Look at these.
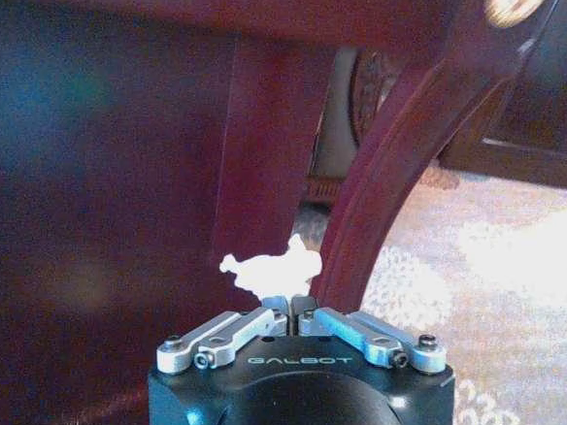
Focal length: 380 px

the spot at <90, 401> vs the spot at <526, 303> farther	the spot at <526, 303>
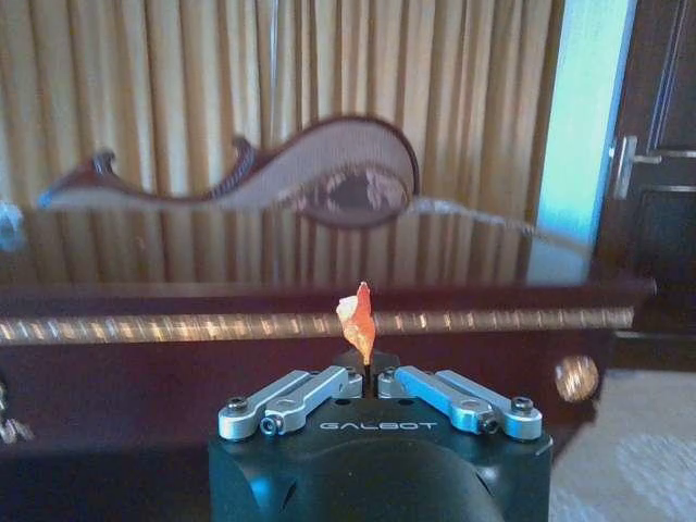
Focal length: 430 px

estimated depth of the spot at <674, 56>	1569 mm
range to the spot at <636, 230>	1733 mm
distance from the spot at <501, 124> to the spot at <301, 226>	2318 mm
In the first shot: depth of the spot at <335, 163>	1164 mm
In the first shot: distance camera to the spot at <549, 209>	1722 mm
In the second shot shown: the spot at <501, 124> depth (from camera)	2533 mm
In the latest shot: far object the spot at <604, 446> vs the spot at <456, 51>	the spot at <456, 51>
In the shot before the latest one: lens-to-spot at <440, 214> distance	1475 mm
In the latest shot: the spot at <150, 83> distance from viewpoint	2175 mm
